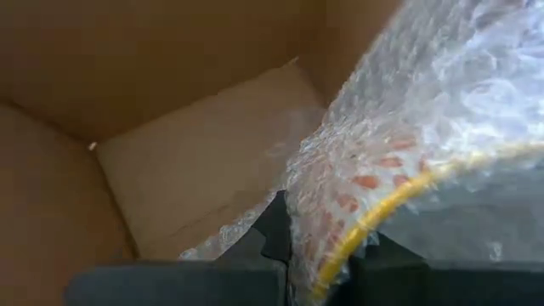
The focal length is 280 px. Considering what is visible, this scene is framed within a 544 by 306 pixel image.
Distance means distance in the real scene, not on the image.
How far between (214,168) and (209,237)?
0.239 feet

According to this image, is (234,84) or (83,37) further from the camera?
(234,84)

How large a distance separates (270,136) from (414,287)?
0.932 feet

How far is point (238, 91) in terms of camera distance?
32.5 cm

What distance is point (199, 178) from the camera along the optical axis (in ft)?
0.980

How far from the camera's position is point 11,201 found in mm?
154

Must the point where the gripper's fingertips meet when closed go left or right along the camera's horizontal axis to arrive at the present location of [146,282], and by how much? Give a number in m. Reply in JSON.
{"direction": "left", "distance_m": 0.026}

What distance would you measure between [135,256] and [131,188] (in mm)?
69

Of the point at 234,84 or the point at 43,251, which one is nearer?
the point at 43,251

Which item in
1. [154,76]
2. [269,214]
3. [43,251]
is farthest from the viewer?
[154,76]

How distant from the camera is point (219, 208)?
0.293m

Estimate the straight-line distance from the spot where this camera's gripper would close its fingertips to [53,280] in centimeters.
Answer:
15.5

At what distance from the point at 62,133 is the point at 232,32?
6.85 inches

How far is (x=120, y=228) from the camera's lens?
267 mm

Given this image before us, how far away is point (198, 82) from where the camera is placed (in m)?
0.282

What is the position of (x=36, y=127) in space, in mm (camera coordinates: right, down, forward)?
(-181, -21, 207)

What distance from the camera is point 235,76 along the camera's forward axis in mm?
307

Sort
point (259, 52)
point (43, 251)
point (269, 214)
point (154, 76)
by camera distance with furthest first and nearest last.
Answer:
point (259, 52) > point (154, 76) > point (43, 251) > point (269, 214)

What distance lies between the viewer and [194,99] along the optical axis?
308 millimetres

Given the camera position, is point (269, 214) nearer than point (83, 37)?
Yes

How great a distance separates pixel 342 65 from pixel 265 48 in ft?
0.265

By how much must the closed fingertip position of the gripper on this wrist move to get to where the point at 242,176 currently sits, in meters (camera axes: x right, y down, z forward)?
(-0.045, 0.005, 0.195)

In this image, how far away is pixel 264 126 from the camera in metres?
0.320

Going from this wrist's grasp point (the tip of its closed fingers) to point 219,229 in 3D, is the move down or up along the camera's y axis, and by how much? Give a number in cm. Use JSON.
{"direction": "down", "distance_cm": 5.9}

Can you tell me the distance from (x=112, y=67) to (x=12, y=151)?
86mm

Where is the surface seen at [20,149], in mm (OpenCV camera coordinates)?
(-166, -4, 179)

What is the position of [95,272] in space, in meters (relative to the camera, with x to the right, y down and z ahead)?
(-0.022, 0.015, 0.034)
